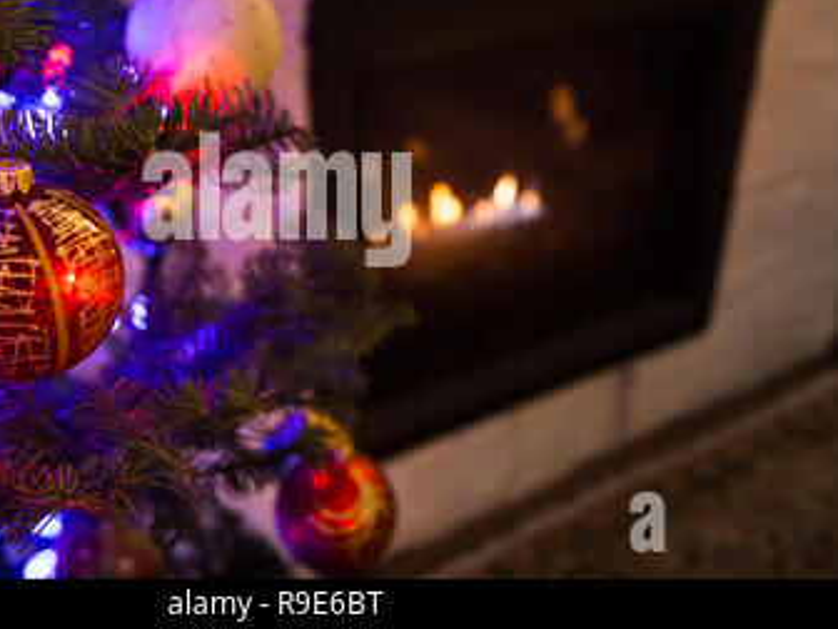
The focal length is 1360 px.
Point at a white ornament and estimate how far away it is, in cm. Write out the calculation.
Position in the image: (203, 26)
Edges: (135, 1), (278, 56)
Apparent size = sqrt((278 - 135)^2 + (56 - 1)^2) = 153 px
True size: about 6.3 cm
Depth = focal length * true size / apparent size = 1360 * 6.3 / 153 = 56.0 cm
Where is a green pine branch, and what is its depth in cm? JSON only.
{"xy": [31, 141], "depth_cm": 49.2}
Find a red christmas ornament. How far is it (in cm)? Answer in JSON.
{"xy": [16, 278], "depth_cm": 46.6}
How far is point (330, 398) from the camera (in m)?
0.65
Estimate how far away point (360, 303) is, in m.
0.65
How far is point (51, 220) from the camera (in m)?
0.47
